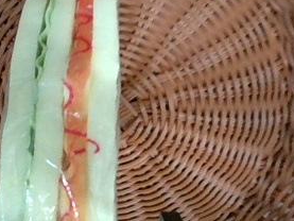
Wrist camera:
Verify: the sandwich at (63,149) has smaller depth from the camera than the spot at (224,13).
yes
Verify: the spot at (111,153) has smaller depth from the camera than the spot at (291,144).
yes
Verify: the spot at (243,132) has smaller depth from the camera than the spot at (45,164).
no
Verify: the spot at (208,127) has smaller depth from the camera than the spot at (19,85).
no
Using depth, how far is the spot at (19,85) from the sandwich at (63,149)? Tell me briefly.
Straight line: 37 mm.
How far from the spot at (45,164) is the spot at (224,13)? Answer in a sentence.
I get 126 mm.
